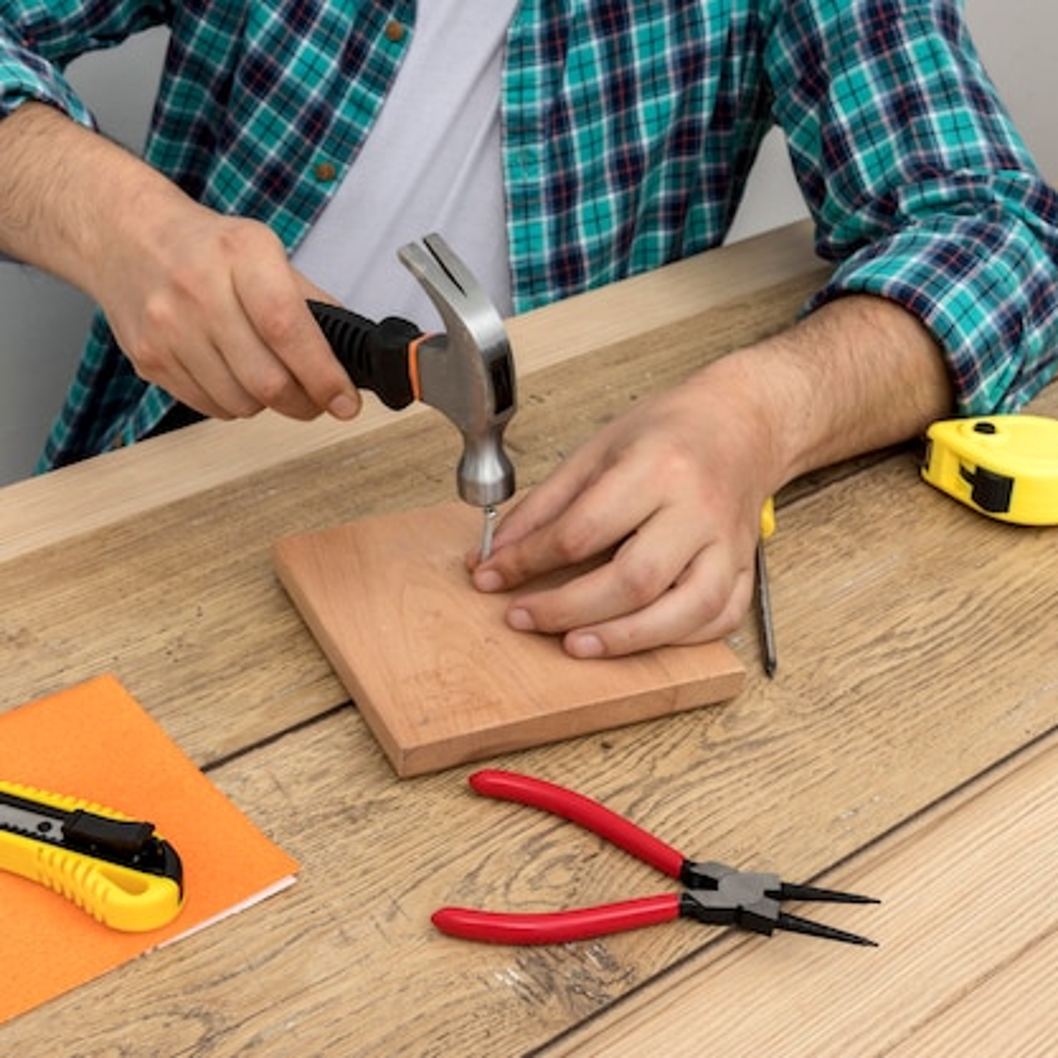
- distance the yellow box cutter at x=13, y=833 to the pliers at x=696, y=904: 26.6 cm
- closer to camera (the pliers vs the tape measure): the pliers
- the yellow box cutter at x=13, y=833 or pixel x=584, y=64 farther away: pixel x=584, y=64
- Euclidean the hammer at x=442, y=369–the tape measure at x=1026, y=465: 31.1 cm
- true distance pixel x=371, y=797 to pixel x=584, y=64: 59.2 cm
